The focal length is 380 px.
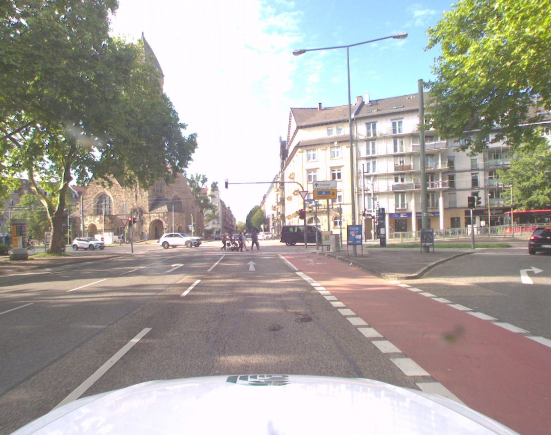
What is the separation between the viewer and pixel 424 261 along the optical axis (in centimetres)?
1539

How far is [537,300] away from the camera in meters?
7.96

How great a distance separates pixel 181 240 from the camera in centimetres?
3961

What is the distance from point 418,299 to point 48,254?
95.6 feet

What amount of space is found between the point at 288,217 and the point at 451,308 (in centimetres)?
6826

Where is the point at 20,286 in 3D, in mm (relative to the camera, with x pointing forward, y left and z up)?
(12352, 8767, -2327)

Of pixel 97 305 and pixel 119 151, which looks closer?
pixel 97 305

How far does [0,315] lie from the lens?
723cm

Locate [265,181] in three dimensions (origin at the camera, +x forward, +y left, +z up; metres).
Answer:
(31.79, 0.92, 2.92)

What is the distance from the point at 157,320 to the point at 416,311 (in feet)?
15.1

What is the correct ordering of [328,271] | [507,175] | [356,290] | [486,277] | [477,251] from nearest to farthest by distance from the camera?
[356,290]
[486,277]
[328,271]
[477,251]
[507,175]

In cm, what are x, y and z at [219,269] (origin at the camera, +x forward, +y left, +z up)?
(1522, 231, -211)

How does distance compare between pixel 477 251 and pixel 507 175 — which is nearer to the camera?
pixel 477 251

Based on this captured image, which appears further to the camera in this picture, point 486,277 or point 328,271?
point 328,271

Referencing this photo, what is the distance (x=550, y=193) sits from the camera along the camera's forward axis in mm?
47820

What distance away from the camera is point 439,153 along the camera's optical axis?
59.1 metres

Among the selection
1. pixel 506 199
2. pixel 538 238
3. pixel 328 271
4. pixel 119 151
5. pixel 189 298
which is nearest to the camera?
pixel 189 298

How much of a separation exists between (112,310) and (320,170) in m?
56.3

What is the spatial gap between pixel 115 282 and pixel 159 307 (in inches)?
213

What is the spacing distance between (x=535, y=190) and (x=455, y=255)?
39.0 m

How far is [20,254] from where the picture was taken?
964 inches

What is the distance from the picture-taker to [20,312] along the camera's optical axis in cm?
745

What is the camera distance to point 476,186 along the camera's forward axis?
192 ft
